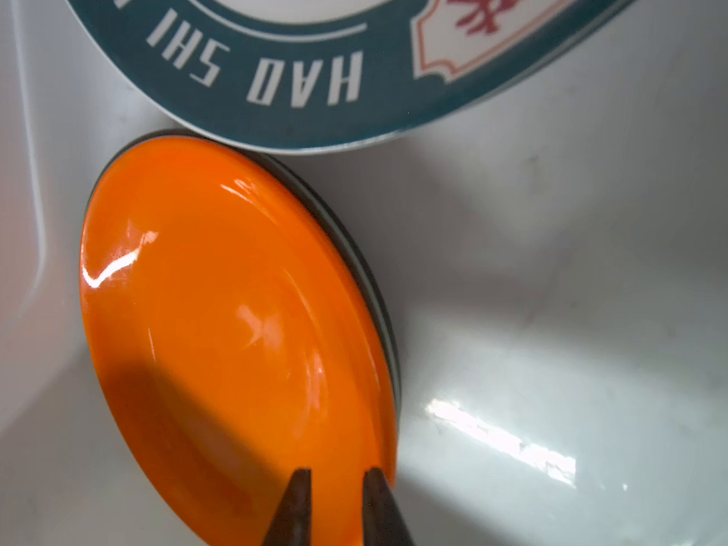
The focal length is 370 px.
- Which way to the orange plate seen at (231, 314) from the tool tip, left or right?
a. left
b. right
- a.
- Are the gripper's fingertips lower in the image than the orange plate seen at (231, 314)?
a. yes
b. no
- a.
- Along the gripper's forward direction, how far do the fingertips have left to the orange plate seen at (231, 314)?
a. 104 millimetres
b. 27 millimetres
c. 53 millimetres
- c.
